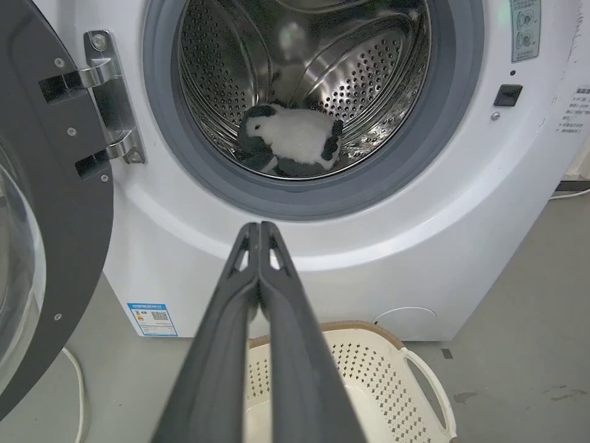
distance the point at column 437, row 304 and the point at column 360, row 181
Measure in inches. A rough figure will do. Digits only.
11

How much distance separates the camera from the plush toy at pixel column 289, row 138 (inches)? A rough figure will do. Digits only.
25

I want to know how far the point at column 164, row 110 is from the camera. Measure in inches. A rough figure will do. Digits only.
13

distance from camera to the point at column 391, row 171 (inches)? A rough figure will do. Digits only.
16

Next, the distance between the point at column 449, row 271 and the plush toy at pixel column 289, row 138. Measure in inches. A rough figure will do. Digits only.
15

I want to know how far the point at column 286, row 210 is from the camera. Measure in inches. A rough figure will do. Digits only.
17

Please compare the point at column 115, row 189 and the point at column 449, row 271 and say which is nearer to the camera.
point at column 115, row 189

